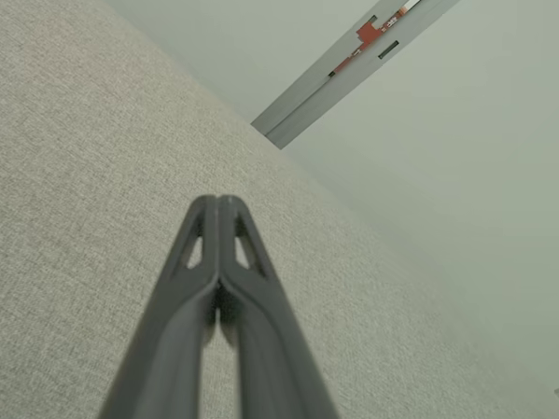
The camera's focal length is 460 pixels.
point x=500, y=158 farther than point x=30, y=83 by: 59 cm
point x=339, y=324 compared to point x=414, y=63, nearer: point x=339, y=324
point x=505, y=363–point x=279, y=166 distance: 38 cm
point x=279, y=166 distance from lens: 44 cm
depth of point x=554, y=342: 113 cm
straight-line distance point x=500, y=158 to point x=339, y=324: 63 cm
